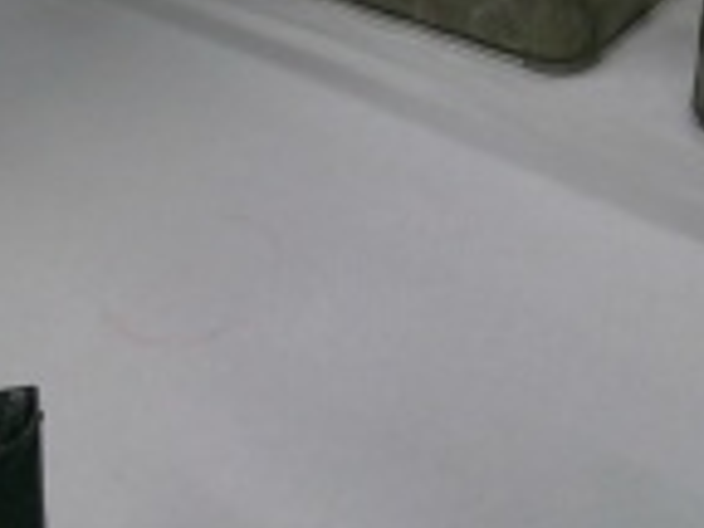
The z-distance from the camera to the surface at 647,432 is 18 cm.
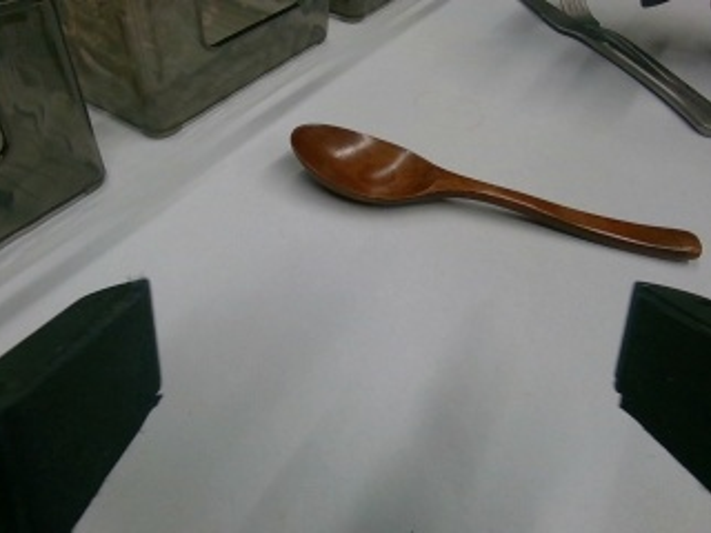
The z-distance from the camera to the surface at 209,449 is 14 cm.
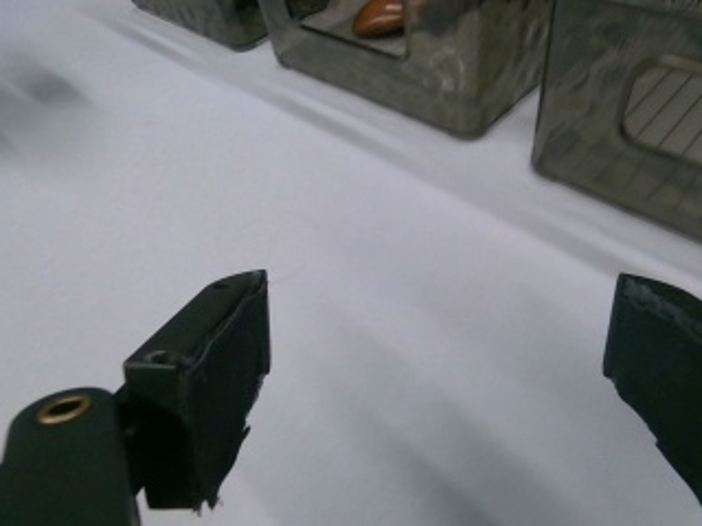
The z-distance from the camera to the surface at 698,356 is 7 cm.
